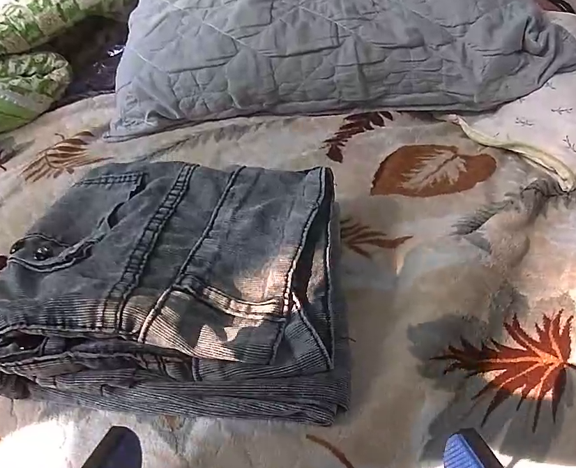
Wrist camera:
which one closer to camera, the surface at x=132, y=235 or the surface at x=395, y=385?
=> the surface at x=395, y=385
Which one's nearer, the surface at x=563, y=208 or the surface at x=565, y=15?
=> the surface at x=563, y=208
What's nearer the camera in this picture, the surface at x=5, y=381 or the surface at x=289, y=79?
=> the surface at x=5, y=381
Report the depth value at the surface at x=34, y=393.
=> 21.5 centimeters
What's the distance between the surface at x=565, y=15 and the surface at x=34, y=393?
=> 79.5 centimeters
